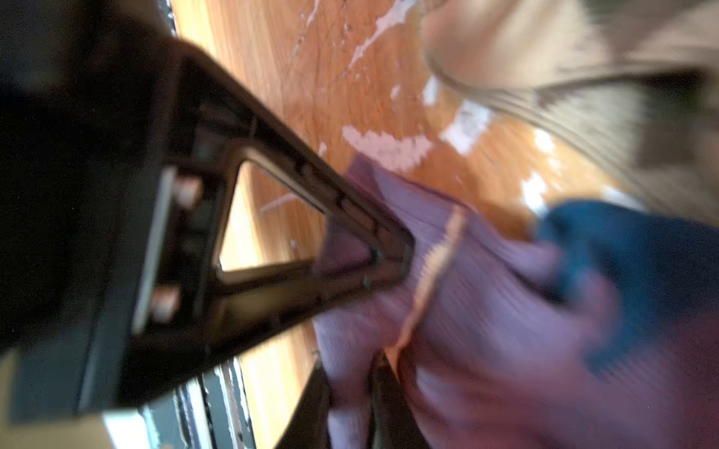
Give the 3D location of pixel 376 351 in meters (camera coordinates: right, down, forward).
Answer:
(0.008, 0.042, 0.084)

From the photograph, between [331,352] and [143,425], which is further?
[143,425]

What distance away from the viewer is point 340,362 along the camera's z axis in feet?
0.253

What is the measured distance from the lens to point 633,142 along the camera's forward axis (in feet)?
0.231

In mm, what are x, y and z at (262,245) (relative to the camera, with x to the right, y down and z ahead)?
(-50, 15, 140)

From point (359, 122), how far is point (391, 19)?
0.038 m

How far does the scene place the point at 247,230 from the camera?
143mm

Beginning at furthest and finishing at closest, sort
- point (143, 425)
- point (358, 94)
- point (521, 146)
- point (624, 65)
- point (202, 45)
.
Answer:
point (143, 425), point (202, 45), point (358, 94), point (521, 146), point (624, 65)

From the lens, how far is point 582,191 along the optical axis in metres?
0.080

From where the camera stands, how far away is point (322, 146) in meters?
0.118

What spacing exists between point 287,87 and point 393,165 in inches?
2.55

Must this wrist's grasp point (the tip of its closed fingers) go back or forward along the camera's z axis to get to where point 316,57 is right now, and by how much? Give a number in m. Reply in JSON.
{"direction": "forward", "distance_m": 0.020}

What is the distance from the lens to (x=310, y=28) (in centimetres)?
11.4

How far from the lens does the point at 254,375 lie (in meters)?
0.153

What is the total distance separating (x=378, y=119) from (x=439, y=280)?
6.5 cm

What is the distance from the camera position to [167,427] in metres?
0.203

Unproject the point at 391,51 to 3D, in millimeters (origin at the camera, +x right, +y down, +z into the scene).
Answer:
(16, -62, 100)

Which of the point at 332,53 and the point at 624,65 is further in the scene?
the point at 332,53

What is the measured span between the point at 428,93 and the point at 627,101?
2.19 inches

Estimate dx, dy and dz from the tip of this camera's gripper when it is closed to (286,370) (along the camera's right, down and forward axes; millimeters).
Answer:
(-36, 30, 47)

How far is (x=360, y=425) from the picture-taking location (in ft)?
0.247

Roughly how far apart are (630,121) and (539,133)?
0.067 feet

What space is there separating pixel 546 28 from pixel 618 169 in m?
0.044

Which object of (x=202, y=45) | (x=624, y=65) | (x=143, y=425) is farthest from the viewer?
(x=143, y=425)

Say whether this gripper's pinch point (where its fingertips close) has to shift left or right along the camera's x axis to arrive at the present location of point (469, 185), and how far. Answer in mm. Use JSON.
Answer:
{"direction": "right", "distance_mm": 45}

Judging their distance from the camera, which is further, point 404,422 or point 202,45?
point 202,45

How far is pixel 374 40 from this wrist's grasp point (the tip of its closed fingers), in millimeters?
119
